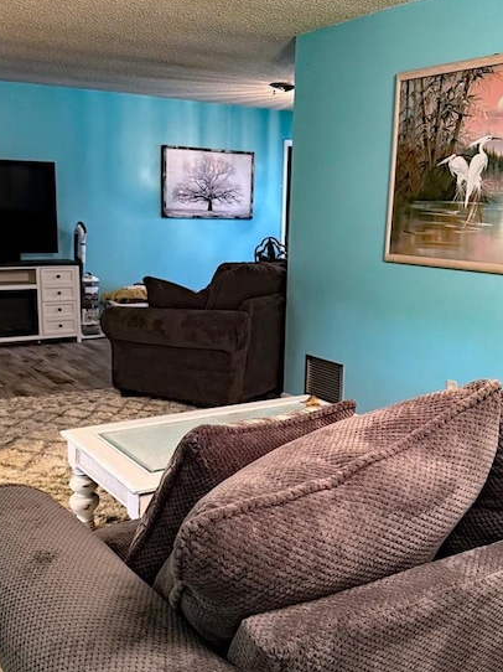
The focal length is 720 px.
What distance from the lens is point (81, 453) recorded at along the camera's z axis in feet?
7.99

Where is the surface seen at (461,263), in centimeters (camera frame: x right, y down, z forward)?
(99, -34, 345)

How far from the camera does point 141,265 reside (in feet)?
23.5

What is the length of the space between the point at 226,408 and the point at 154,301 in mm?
2018

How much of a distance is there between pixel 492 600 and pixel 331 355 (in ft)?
10.5

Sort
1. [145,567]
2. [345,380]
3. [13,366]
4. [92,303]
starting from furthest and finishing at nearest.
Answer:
[92,303]
[13,366]
[345,380]
[145,567]

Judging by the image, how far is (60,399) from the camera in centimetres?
457

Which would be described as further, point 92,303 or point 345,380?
point 92,303

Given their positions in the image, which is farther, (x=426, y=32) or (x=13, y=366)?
(x=13, y=366)

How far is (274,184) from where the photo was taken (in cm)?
778

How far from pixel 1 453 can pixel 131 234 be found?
384 centimetres

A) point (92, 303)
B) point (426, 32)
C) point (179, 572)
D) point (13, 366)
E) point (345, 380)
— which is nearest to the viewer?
point (179, 572)

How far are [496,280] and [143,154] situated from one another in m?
4.55

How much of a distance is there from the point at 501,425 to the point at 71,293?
5570mm

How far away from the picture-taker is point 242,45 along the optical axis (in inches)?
180

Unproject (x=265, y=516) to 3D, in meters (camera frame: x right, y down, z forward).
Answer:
(0.02, 0.24, 0.97)

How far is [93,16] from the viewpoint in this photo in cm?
397

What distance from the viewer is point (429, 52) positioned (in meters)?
3.55

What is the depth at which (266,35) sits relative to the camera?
4.29 metres

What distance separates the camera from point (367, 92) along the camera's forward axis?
3.92 m

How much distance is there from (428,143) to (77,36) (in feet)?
7.49

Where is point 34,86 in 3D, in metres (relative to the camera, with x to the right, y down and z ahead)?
(-1.90, -2.18, 6.42)

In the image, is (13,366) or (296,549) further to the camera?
(13,366)
